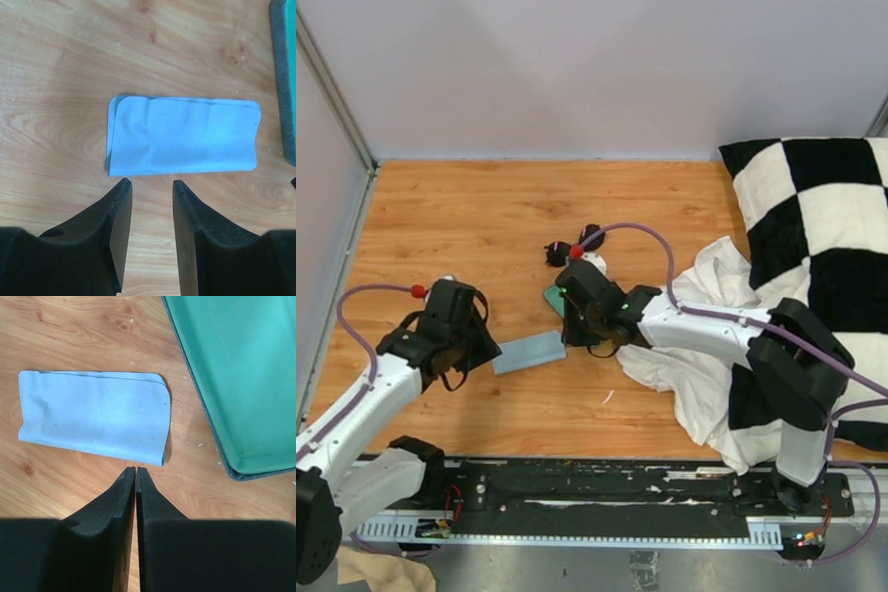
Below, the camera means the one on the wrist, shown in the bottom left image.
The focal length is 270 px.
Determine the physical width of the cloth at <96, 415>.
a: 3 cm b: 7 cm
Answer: b: 7 cm
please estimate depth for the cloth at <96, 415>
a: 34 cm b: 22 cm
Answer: b: 22 cm
